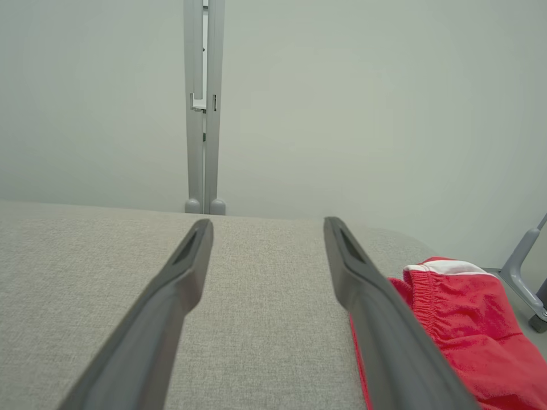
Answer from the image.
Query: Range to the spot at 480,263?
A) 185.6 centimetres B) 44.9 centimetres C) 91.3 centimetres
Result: C)
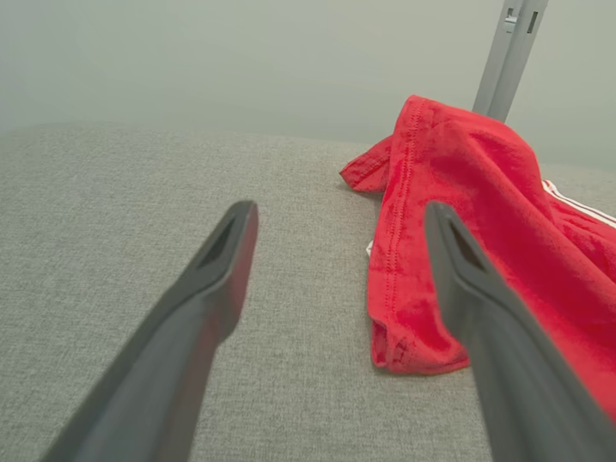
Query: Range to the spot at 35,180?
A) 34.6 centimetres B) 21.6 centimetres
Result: A)
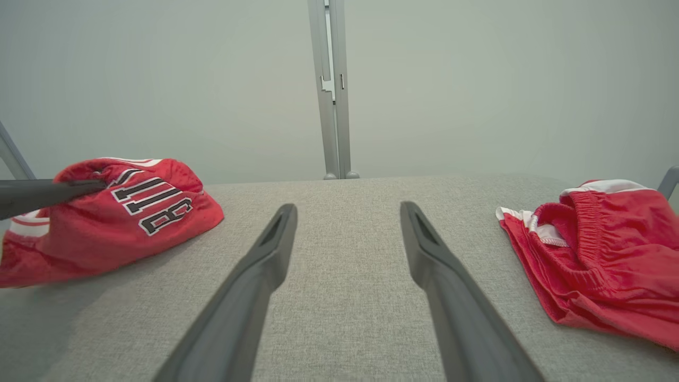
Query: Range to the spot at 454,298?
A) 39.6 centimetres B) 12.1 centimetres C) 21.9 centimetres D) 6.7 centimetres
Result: D)
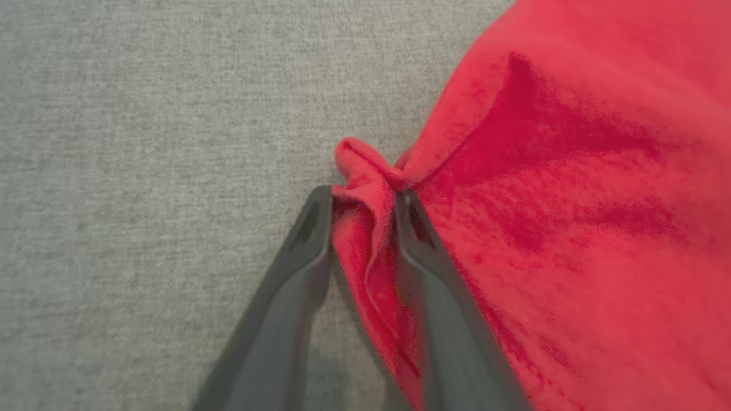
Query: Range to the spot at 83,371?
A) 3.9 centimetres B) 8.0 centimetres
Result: B)
